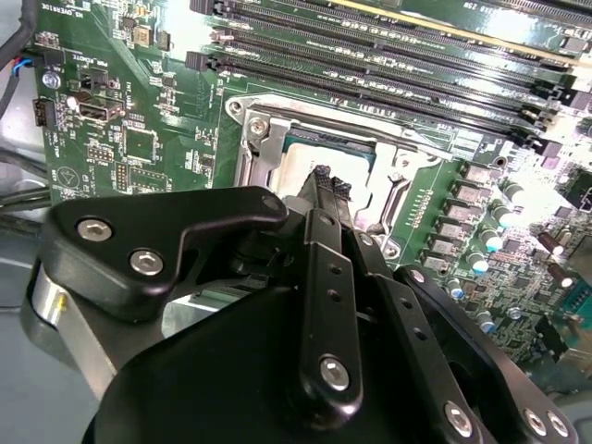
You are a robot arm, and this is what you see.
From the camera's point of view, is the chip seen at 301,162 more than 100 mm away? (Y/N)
Y
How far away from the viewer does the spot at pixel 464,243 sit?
around 193 mm
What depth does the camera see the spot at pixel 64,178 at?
around 197 mm
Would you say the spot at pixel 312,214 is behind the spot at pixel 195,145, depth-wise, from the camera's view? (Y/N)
N
